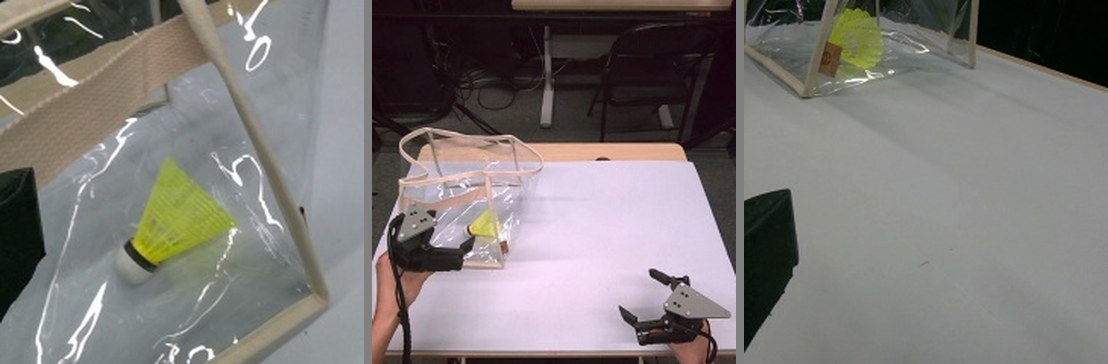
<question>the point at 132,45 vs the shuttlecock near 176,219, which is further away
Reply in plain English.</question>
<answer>The more distant is the shuttlecock near 176,219.</answer>
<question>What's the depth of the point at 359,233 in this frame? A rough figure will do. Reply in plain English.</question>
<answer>Maybe 26 cm.</answer>
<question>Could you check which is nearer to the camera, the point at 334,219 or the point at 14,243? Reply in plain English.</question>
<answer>The point at 14,243 is closer.</answer>
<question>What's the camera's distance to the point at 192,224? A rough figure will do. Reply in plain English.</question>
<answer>It's about 24 cm away.</answer>
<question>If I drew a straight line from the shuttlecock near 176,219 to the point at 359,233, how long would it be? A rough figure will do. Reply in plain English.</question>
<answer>Somewhere around 13 cm.</answer>
